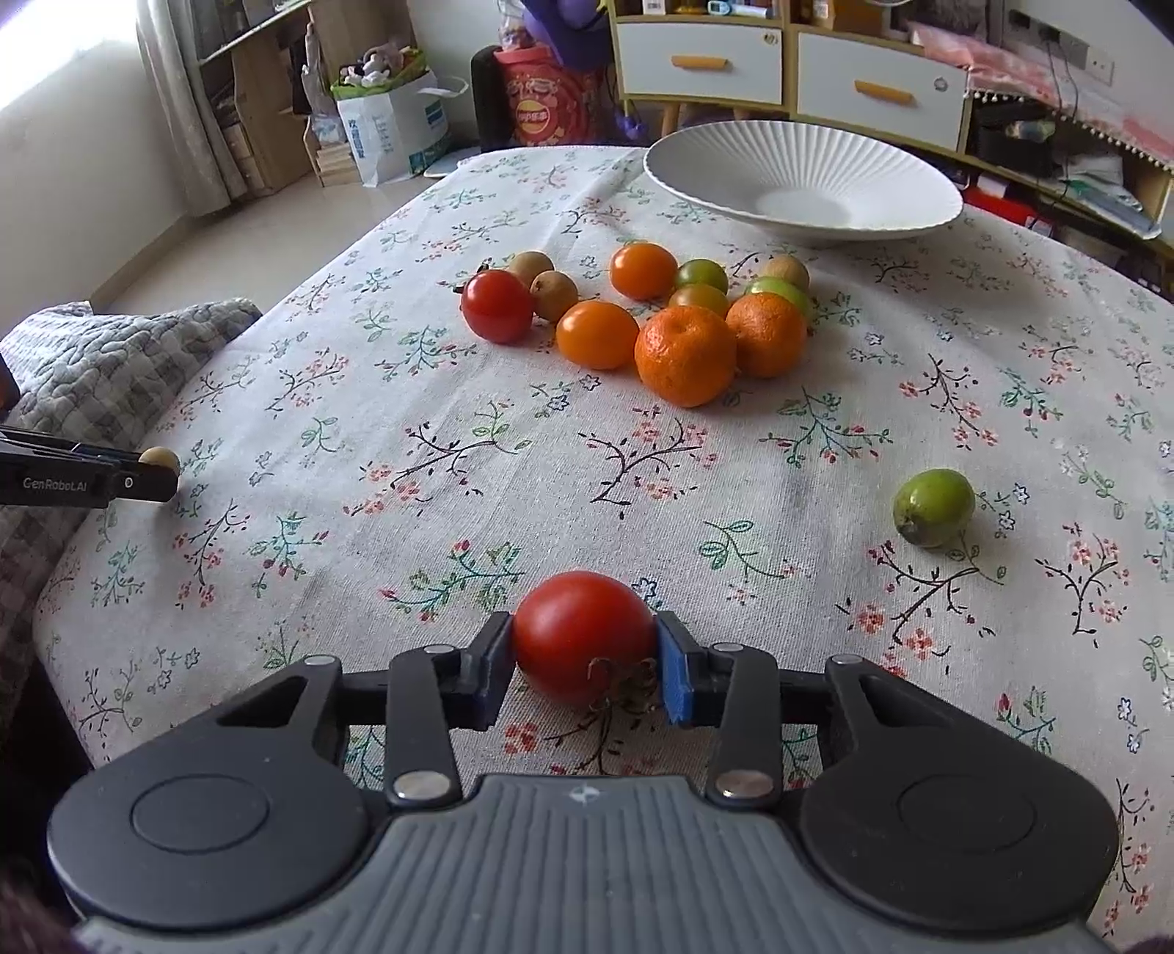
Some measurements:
Distance to the camera of the small brown round fruit at pixel (x=556, y=293), compared with the green fruit at pixel (x=935, y=501): farther.
The horizontal direction the orange fruit at pixel (x=687, y=352) must move in the image to reach the green fruit at pixel (x=935, y=501) is right.
Given the location of the white ribbed bowl at pixel (x=805, y=180), the move that brings the small brown round fruit at pixel (x=556, y=293) there in camera terms is 0.173m to the right, 0.129m up and 0.068m forward.
the depth move for the orange fruit at pixel (x=687, y=352) to reach the white ribbed bowl at pixel (x=805, y=180), relative to the camera, is farther
Vertical direction in the photo, the green fruit at pixel (x=935, y=501) to the white ribbed bowl at pixel (x=805, y=180): up.
Considering only the image's vertical axis, the way the orange fruit at pixel (x=687, y=352) lies from the green fruit at pixel (x=935, y=501) is up.
